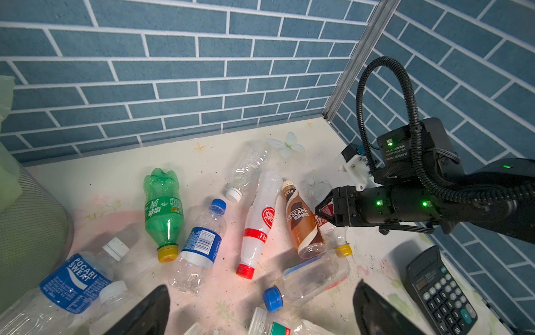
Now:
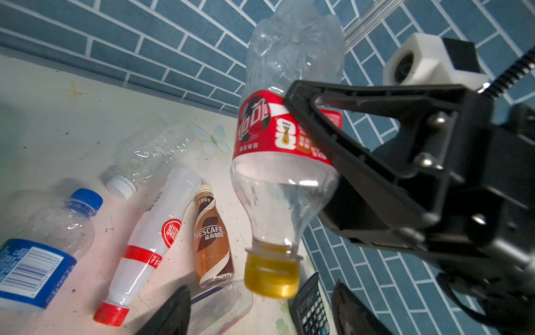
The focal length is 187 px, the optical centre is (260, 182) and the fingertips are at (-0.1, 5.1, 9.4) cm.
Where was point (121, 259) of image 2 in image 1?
[243, 238]
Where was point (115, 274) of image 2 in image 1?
[242, 247]
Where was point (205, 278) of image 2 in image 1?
[300, 247]
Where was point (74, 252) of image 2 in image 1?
[219, 233]
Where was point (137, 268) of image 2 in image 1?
[253, 242]
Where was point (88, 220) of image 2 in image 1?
[222, 216]
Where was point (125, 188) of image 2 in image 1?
[236, 194]
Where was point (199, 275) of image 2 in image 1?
[296, 248]
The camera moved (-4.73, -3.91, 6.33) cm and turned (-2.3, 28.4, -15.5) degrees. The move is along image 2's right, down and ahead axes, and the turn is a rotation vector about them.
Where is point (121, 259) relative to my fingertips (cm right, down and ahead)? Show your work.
Match in image 1: (243, 238)
Lens distortion: small
Corrected for the turn = (243, 238) rotated by (2.3, -28.4, 15.5) degrees = (120, 219)
Parallax in y = 219 − 259 = -40 px
Pixels from centre = 219 − 182 = 37 px
Depth = (focal length × move down − pixels from centre × move ahead) / parallax = (187 × (-3.91) − 37 × 6.33) / (-40) = (-731.17 − 234.21) / (-40) = -965.38 / (-40) = 24.1 cm
Right of the camera ≈ -17.9 cm
Down from the camera ≈ 9.1 cm
From the fingertips = (right, down, depth) − fingertips = (-17.9, 9.1, 24.1) − (-0.1, 5.1, 9.4) = (-17.8, 4.0, 14.7) cm
Would the fingertips close on that exact spot? no
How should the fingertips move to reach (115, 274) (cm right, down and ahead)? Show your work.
Match in image 1: (242, 247)
Lens distortion: small
Corrected for the turn = (242, 247) rotated by (2.3, -28.4, 15.5) degrees = (115, 229)
Parallax in y = 229 − 274 = -45 px
Pixels from centre = 229 − 182 = 47 px
Depth = (focal length × move down − pixels from centre × move ahead) / parallax = (187 × (-3.91) − 47 × 6.33) / (-45) = (-731.17 − 297.51) / (-45) = -1028.68 / (-45) = 22.9 cm
Right of the camera ≈ -17.7 cm
Down from the camera ≈ 10.3 cm
From the fingertips = (right, down, depth) − fingertips = (-17.7, 10.3, 22.9) − (-0.1, 5.1, 9.4) = (-17.6, 5.2, 13.5) cm
Would the fingertips close on that exact spot? no
